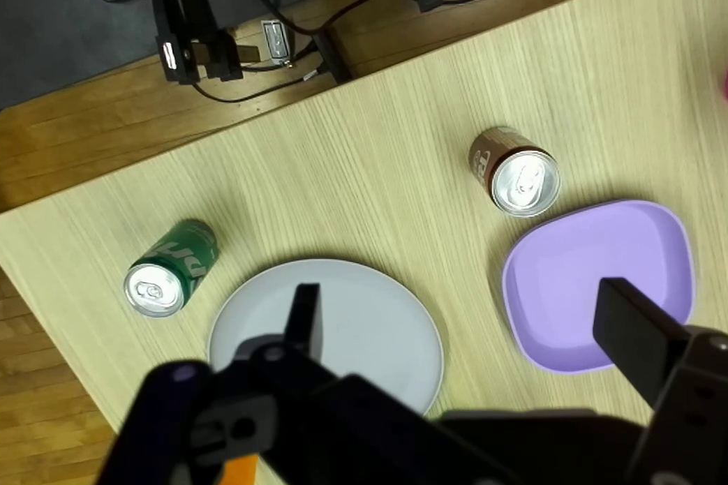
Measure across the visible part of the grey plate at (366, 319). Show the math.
True span ~ 24.9 cm
Opposite edges: (224, 302), (443, 350)
Span in the image = sqrt((443 - 224)**2 + (350 - 302)**2) = 224 px
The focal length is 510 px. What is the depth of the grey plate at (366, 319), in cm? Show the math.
Depth = focal length * true span / span in the image = 510 * 24.9 / 224 = 56.7 cm
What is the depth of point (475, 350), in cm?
58.1
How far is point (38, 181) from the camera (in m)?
1.416
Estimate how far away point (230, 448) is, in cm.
11.7
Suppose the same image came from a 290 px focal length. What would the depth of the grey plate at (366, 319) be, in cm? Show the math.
Depth = focal length * true span / span in the image = 290 * 24.9 / 224 = 32.2 cm
